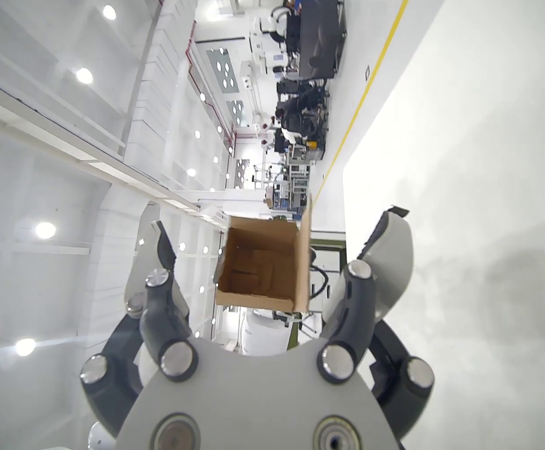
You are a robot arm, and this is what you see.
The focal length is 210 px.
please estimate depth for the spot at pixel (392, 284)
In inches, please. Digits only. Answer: 3.5
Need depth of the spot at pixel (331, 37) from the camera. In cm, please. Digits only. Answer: 250.5
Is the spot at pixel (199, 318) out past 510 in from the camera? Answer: no
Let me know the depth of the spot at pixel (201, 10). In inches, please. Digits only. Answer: 180.5
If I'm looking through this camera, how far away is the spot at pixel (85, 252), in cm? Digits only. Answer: 344.8
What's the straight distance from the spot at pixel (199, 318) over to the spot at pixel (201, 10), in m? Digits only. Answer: 7.913
